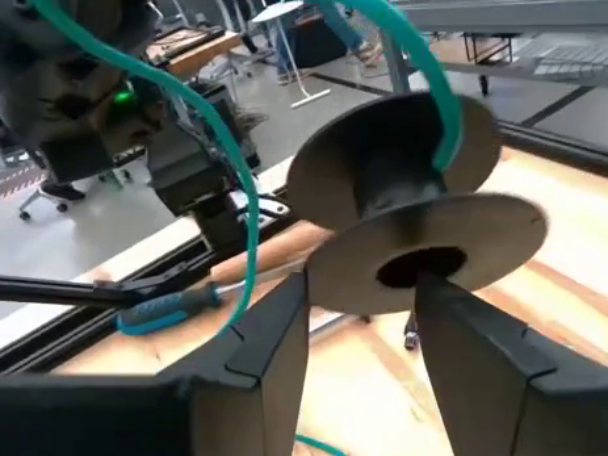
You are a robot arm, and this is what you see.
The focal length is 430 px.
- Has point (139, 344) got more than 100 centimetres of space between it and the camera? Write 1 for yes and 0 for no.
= 0
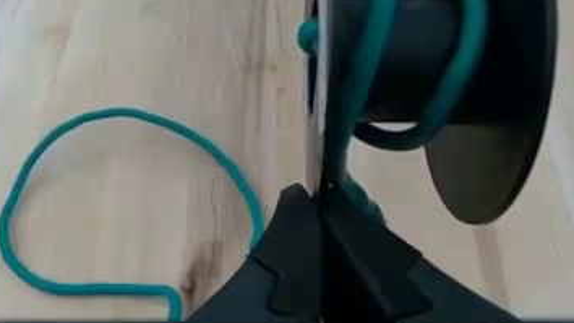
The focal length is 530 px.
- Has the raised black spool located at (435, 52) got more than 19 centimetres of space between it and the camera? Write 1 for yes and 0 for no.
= 0
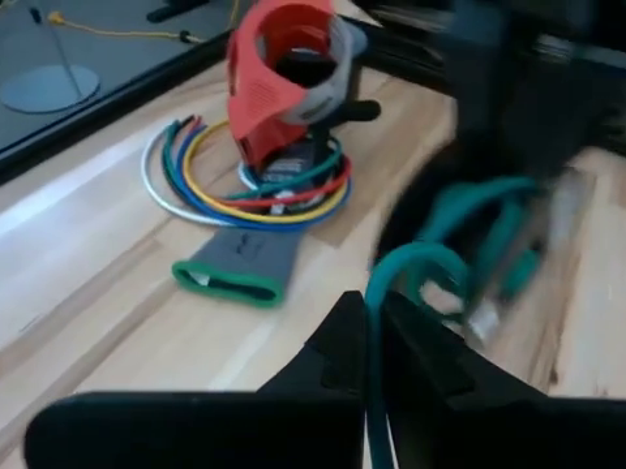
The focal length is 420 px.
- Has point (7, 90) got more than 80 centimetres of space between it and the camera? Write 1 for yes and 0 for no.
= 1
